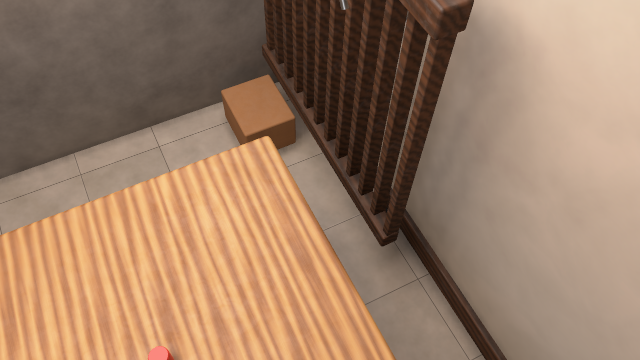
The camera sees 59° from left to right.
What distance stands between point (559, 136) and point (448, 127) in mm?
551

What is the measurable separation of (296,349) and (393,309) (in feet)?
3.148

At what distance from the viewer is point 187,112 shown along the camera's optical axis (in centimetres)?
312.3

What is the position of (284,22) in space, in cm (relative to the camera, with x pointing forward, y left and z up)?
(248.9, 15.8, 69.9)

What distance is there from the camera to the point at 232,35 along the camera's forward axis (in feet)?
9.320

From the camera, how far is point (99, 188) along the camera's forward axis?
2848mm

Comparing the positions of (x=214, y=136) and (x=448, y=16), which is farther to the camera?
(x=214, y=136)

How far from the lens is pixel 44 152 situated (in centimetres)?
286.5

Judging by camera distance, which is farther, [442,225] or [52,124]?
[52,124]

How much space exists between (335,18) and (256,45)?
107.9 cm

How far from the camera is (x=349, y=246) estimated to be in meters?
2.702

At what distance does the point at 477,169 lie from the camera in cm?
195.8

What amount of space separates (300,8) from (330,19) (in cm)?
35.2

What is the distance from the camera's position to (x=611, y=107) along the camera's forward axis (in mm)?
1318

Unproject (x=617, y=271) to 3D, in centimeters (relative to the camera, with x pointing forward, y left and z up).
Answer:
(150.6, -79.9, -24.6)

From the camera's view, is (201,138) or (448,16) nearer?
(448,16)

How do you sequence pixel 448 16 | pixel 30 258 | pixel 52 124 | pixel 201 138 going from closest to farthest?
pixel 448 16, pixel 30 258, pixel 52 124, pixel 201 138

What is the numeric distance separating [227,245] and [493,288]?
1.049 m

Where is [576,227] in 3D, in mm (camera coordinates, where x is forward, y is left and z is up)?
(1592, -728, -135)

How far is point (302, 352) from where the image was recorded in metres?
1.662

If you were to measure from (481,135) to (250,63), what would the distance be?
5.190ft

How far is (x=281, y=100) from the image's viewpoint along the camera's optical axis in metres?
2.911

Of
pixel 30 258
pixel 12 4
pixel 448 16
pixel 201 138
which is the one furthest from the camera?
pixel 201 138
